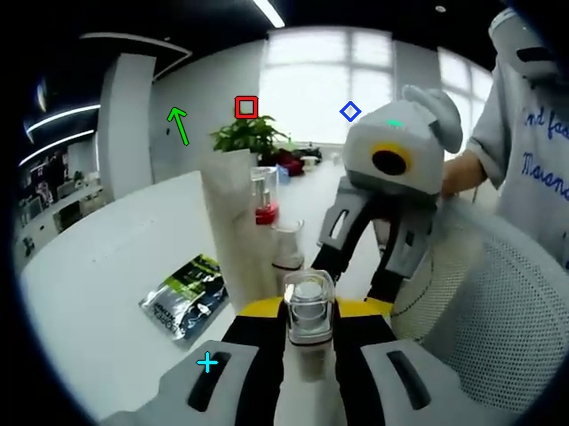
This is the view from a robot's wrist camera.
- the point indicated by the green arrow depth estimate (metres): 2.0
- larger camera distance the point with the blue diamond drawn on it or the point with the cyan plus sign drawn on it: point with the blue diamond drawn on it
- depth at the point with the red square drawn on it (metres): 2.0
